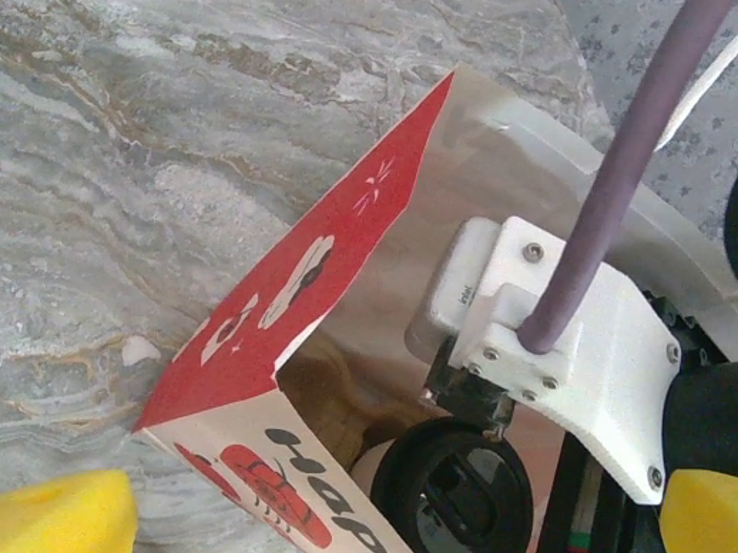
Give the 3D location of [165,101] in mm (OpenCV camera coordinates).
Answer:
(-144, -124, 405)

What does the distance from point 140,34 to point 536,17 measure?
46.2 cm

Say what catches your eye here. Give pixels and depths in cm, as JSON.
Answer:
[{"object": "black lid", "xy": [458, 496], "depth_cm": 26.5}]

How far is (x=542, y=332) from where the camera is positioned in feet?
0.387

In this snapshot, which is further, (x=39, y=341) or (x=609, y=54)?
(x=609, y=54)

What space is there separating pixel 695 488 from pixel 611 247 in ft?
0.412

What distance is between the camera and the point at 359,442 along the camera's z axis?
352 mm

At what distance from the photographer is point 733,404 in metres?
0.139

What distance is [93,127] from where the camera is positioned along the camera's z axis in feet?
1.231

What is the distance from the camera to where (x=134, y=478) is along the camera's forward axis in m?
0.325

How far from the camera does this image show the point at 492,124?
0.172 metres

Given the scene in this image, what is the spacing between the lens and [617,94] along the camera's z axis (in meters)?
0.740

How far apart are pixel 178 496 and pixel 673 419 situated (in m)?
0.285

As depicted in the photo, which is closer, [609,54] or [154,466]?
[154,466]

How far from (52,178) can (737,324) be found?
372 mm

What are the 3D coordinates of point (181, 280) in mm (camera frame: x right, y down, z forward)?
(-123, 2, 372)

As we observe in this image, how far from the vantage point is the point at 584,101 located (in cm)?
66.2

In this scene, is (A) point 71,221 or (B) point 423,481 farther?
(A) point 71,221
